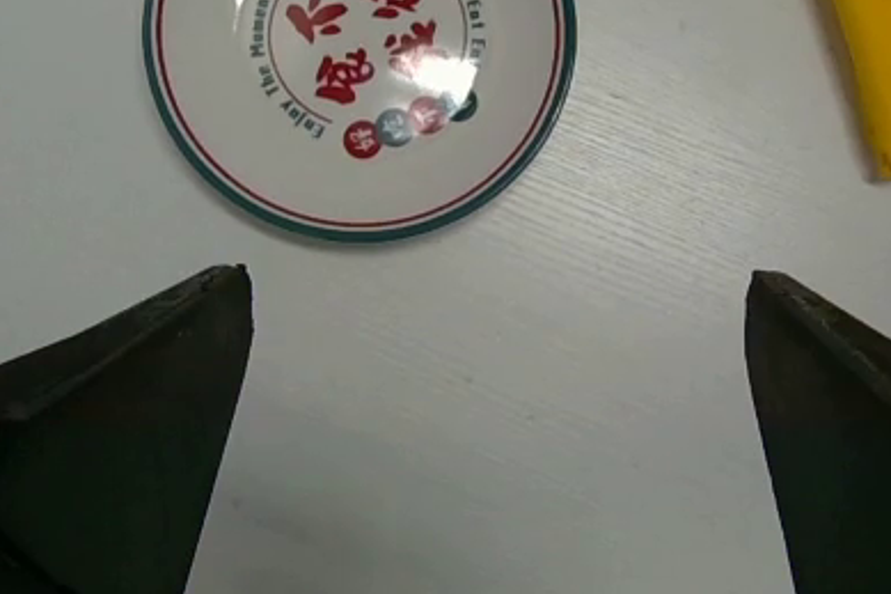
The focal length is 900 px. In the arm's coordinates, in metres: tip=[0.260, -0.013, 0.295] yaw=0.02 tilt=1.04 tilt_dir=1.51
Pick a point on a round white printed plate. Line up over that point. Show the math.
Round white printed plate: at (363, 30)
Going straight down, the gripper lands at: (432, 312)
Gap right in the image ≈ -0.036 m
Gap up in the image ≈ 0.136 m
Image right, in the arm's axes = (cos(yaw), sin(yaw)) = (cos(0.02), sin(0.02)) = (1.000, 0.020)
Image up, in the arm's axes = (-sin(yaw), cos(yaw)) = (-0.020, 1.000)
Move = gap right * image right + gap up * image up = -0.036 * (1.000, 0.020) + 0.136 * (-0.020, 1.000) = (-0.039, 0.135) m
New position = tip + move = (0.260, -0.013) + (-0.039, 0.135) = (0.221, 0.122) m
Length of the move = sqrt((-0.039)^2 + 0.135^2) = 0.141 m
Lined up already (within 0.02 m)? 0.141 >= 0.02, so no
